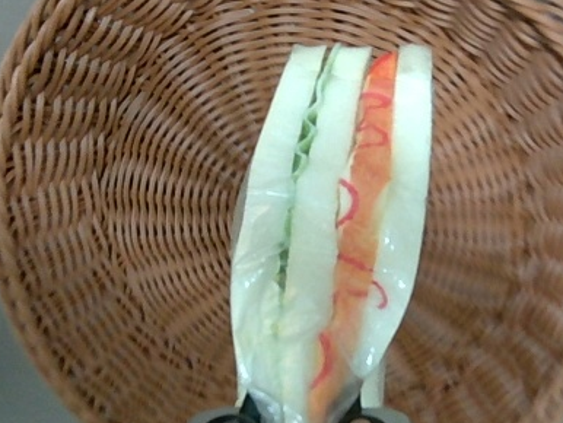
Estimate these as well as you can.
Input: Quick one: depth of the basket at (102, 181)? Write numbers in words.
Output: three hundred nine millimetres
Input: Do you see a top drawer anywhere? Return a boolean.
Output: false
Input: Locate the sandwich with one point.
Output: (334, 226)
